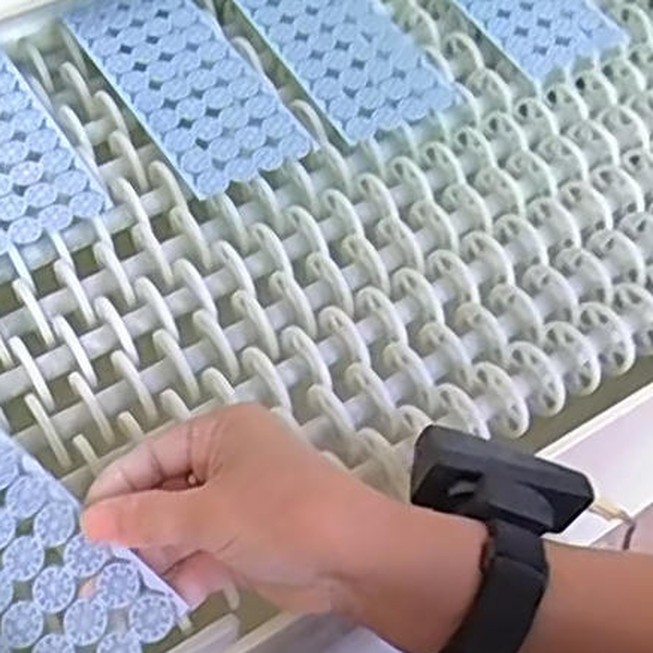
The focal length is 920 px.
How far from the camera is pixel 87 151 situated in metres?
0.546

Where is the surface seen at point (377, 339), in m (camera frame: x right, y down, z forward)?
(0.027, 0.008, 0.494)

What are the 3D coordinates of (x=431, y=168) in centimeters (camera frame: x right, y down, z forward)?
(6.2, -9.4, 56.5)

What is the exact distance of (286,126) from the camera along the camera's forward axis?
0.557 m

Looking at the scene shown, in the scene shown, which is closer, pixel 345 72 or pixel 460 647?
pixel 460 647

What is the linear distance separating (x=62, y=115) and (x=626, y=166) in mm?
340

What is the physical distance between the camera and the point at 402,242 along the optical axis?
0.522m

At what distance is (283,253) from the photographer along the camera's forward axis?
1.656ft

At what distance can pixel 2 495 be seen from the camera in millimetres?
376

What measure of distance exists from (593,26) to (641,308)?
0.226m

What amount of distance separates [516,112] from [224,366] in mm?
256

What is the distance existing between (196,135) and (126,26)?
111 millimetres

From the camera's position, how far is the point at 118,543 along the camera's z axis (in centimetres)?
35.4

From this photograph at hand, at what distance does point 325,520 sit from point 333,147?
0.284 meters

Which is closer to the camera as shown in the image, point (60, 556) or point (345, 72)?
point (60, 556)

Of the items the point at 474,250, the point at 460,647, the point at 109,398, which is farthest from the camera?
the point at 474,250

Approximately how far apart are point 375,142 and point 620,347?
0.611 ft

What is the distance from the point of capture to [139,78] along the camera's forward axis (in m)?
0.576

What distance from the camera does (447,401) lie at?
1.540ft

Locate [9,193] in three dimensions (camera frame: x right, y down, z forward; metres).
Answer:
(-0.175, -0.073, 0.513)

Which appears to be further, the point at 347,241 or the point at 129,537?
the point at 347,241

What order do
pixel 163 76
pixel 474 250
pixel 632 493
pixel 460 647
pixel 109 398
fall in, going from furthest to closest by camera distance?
1. pixel 632 493
2. pixel 163 76
3. pixel 474 250
4. pixel 109 398
5. pixel 460 647

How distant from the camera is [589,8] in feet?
2.098
